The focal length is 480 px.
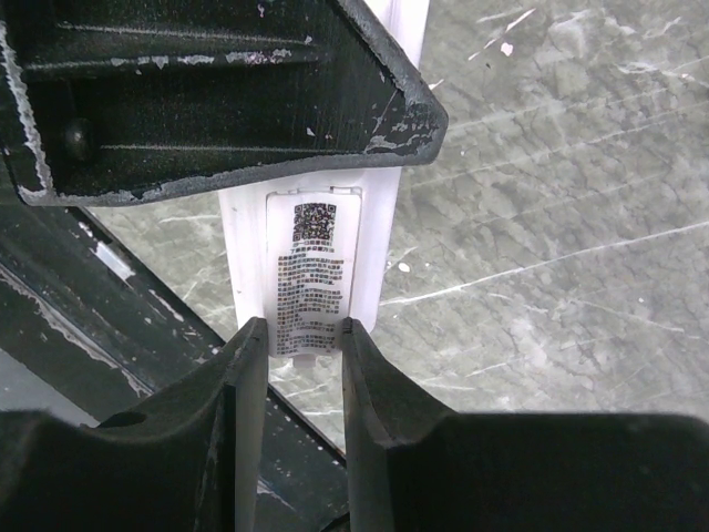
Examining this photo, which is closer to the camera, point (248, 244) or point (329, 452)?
point (248, 244)

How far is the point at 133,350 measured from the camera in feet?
1.106

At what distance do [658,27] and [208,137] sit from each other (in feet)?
0.941

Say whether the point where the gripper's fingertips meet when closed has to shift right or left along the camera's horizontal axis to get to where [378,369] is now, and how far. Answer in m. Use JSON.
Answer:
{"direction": "right", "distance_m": 0.021}

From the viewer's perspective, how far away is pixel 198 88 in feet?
0.279

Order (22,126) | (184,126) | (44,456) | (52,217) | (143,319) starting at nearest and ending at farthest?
1. (44,456)
2. (22,126)
3. (184,126)
4. (52,217)
5. (143,319)

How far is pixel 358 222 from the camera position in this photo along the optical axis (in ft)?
0.413

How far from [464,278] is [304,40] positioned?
0.876ft

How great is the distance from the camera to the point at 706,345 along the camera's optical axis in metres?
0.373

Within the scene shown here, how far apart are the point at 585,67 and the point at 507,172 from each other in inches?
2.75

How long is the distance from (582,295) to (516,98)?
14.8cm

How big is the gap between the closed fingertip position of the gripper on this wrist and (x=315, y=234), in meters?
0.035

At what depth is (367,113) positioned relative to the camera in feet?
0.318

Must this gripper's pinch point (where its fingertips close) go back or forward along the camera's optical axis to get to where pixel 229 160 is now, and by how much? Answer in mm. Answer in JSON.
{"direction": "back", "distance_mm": 55}

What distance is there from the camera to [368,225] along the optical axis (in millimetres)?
129

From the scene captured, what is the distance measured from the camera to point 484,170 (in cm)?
30.1

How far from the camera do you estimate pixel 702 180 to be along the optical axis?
31.5 cm

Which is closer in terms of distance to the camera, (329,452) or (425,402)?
(425,402)

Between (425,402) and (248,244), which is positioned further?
(248,244)

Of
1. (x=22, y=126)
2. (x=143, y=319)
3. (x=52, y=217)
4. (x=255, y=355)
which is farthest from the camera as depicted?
(x=143, y=319)

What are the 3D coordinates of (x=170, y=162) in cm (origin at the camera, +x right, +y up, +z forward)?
(-3.5, 2.0, 9.0)

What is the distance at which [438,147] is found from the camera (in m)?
0.108

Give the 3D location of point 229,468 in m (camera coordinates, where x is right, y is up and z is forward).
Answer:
(-0.021, -0.035, 0.081)

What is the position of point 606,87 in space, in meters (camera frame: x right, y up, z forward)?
(0.145, 0.103, 0.285)

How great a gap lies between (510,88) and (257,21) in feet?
0.770

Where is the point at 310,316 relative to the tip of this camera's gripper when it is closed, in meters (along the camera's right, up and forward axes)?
(0.003, 0.003, -0.008)

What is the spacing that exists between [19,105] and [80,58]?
11 mm
